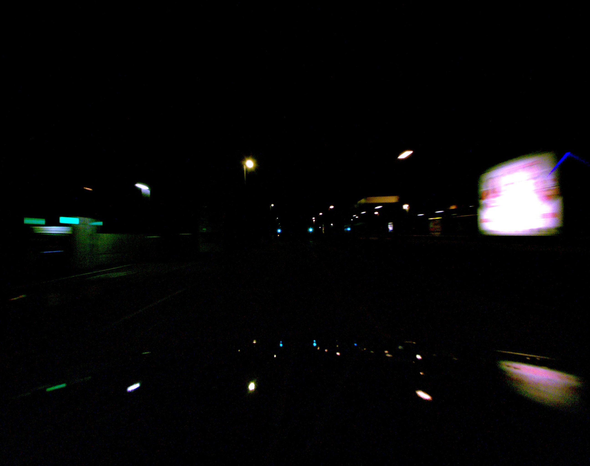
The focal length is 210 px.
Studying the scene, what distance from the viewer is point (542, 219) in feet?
13.1

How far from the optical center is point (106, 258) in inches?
419

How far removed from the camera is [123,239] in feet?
37.2

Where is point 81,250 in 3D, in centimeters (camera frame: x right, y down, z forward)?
(-875, 62, 844)

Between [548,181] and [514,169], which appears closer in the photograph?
[548,181]

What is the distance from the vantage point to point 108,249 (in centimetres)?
1072

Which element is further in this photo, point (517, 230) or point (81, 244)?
point (81, 244)

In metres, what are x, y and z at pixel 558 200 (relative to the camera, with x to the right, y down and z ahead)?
(4.77, -0.63, 3.77)

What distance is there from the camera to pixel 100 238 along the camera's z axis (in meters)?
10.4

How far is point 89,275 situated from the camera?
27.3 feet

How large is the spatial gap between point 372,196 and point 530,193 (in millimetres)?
9917

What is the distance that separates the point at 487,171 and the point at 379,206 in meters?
10.4

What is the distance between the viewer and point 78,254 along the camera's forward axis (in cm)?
835

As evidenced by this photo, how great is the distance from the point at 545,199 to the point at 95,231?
13.8m

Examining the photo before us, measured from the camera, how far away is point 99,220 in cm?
2260

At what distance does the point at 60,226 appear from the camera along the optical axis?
798cm

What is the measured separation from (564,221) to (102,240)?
1622cm

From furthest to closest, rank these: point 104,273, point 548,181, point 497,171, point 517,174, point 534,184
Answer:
point 104,273 > point 497,171 > point 517,174 > point 534,184 > point 548,181

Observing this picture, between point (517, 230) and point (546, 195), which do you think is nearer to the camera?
point (546, 195)

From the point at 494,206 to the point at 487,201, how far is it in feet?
0.66

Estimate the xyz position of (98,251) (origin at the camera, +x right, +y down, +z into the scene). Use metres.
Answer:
(-9.92, 0.81, 10.40)

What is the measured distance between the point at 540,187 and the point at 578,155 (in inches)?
1598

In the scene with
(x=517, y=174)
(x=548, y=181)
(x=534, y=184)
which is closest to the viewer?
(x=548, y=181)
